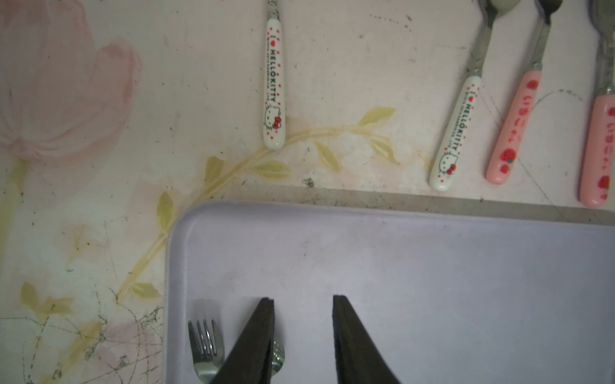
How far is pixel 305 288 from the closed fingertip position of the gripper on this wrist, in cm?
7.8

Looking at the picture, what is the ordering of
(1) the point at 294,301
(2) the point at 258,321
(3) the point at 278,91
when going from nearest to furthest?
(2) the point at 258,321 < (3) the point at 278,91 < (1) the point at 294,301

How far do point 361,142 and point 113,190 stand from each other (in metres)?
0.187

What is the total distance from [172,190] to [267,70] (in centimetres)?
10.8

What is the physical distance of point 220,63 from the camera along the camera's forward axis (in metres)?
0.156

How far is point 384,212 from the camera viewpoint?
0.170m

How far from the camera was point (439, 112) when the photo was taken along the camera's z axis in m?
0.167

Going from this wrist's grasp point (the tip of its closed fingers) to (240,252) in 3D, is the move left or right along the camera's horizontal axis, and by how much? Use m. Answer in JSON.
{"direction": "left", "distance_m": 0.049}

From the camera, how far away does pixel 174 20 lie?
15.2 cm

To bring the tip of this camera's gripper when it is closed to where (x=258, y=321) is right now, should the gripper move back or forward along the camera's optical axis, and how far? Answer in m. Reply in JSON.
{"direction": "back", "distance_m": 0.017}

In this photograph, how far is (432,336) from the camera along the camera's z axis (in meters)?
0.178

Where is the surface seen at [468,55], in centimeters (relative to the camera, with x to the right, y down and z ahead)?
(12.6, -9.5, 16.5)

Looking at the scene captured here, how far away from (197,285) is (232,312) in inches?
1.30

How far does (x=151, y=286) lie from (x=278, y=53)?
0.616 feet

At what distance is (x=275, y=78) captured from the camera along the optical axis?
14.9cm

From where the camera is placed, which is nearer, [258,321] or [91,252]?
[258,321]

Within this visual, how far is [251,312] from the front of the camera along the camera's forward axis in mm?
169

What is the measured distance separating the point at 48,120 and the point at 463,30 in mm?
310

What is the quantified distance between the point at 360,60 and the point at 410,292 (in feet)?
0.574

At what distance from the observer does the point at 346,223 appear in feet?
0.552

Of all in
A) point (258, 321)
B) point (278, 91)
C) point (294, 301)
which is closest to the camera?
point (258, 321)

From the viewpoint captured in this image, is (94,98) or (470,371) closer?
(94,98)

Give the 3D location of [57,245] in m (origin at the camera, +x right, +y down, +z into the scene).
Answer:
(-0.181, 0.040, 0.158)

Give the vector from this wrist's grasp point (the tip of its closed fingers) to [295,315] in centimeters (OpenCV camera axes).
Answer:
(-0.7, 4.4, 7.6)

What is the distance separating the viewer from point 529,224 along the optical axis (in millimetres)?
175

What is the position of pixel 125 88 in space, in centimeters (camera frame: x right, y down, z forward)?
(-12.8, -6.6, 15.3)

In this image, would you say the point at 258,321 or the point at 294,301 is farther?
the point at 294,301
